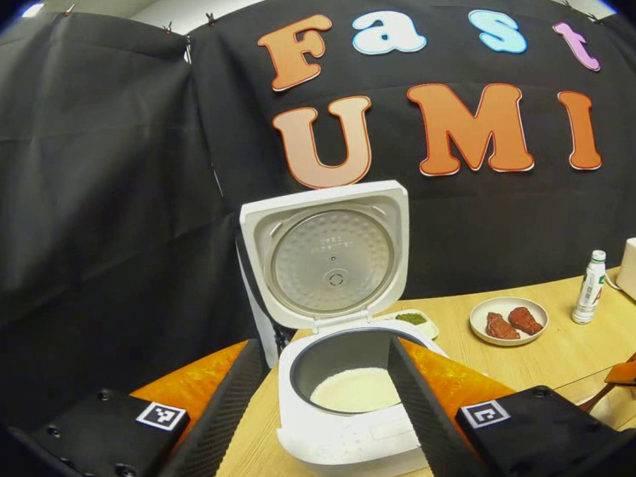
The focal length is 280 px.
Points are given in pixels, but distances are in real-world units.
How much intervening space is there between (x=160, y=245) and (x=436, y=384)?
0.763m

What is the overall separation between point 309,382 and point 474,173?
691mm

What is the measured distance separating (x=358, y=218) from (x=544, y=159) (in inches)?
25.73

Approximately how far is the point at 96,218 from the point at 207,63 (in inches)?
32.31

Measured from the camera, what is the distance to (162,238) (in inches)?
26.84

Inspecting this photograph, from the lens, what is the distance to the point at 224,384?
9.5 cm

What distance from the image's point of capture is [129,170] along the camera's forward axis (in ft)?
1.888

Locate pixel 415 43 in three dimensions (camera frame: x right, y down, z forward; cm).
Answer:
(28.8, -65.9, 57.5)

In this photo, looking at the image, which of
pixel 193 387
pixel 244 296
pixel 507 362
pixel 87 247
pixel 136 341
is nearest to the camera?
pixel 193 387

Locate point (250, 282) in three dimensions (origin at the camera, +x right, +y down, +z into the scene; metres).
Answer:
(-0.272, 0.202, 1.062)

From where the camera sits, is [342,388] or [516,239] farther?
[516,239]

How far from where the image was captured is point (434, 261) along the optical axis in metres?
0.751

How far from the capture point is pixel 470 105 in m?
0.582

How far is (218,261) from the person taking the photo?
91.4cm

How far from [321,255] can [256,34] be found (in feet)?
3.268

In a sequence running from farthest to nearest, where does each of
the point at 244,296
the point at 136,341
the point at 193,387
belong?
1. the point at 244,296
2. the point at 136,341
3. the point at 193,387

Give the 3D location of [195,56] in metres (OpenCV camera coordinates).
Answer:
(-0.518, -0.859, 0.808)

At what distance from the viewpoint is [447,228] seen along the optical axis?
2.333 ft

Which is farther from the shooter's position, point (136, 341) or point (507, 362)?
point (136, 341)

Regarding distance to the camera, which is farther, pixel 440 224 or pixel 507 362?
pixel 440 224

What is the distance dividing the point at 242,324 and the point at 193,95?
41.11 inches

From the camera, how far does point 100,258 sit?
0.481m

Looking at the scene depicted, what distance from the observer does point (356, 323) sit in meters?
0.443
